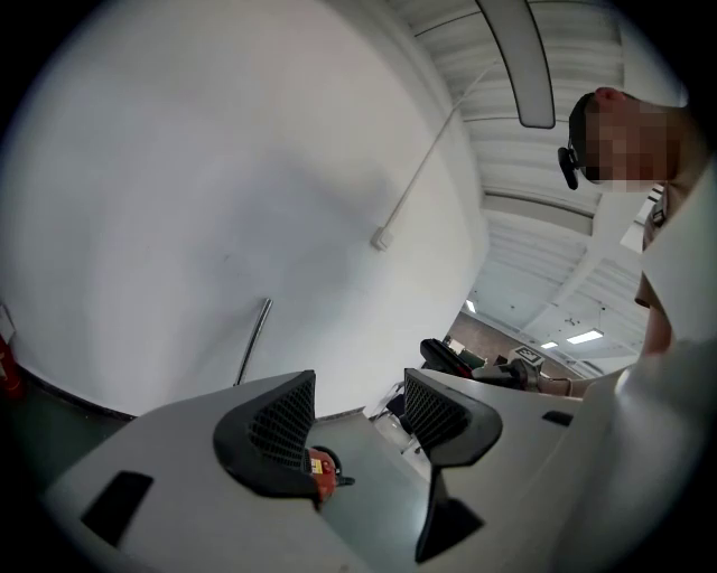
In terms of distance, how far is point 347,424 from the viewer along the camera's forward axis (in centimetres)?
126.8

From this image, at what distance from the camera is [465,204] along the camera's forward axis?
4.052 ft

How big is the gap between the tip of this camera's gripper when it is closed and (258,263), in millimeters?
550

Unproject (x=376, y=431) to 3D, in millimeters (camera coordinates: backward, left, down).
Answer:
(-1352, -180, 1391)

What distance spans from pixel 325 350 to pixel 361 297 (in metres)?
0.34

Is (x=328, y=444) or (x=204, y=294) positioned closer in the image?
(x=204, y=294)

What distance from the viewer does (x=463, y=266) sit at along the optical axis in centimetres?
166.7

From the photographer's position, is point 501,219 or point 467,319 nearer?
point 501,219

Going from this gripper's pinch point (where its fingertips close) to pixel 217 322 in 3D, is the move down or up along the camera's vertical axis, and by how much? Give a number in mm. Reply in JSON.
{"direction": "down", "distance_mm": 66}

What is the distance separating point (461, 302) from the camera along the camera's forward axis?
81.74 inches

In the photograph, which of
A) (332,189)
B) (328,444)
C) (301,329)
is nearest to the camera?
(332,189)

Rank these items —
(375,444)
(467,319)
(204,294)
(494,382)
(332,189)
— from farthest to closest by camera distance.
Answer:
(467,319) > (375,444) > (332,189) > (204,294) > (494,382)

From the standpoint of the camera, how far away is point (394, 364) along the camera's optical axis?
1.46 m

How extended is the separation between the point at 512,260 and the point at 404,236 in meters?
2.44

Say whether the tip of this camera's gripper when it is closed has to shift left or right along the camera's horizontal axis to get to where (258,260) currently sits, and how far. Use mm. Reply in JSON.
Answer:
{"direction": "left", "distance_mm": 342}

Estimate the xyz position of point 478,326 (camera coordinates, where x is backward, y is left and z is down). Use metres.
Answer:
(-5.284, -4.347, 1.354)

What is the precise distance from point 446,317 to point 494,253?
4.953ft

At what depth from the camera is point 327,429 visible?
3.671 ft

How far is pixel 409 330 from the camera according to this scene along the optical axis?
1.37 m

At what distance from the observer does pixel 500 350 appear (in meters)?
4.50

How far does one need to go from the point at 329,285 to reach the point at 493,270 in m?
3.38

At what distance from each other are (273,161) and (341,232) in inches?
13.89

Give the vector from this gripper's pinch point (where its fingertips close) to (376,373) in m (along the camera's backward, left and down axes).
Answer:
(-1.208, -0.146, 0.652)

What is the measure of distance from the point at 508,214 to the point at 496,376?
5.974 ft

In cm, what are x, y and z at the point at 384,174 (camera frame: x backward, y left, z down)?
(-67.6, -11.9, -52.2)

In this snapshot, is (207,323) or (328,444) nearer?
(207,323)

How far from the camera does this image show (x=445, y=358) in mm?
314
